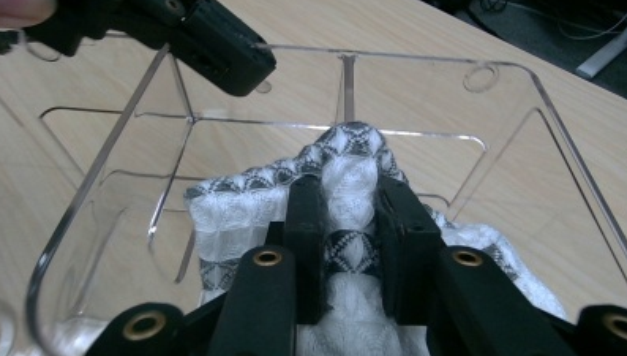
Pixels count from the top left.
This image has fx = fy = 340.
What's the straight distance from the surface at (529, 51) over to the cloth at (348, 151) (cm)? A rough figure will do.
174 cm
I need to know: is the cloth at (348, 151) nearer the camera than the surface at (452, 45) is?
Yes
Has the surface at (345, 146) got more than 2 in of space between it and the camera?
Yes
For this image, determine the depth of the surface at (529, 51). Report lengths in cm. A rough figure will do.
147 cm
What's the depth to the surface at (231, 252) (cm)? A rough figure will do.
9 cm
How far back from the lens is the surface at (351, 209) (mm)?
86 mm
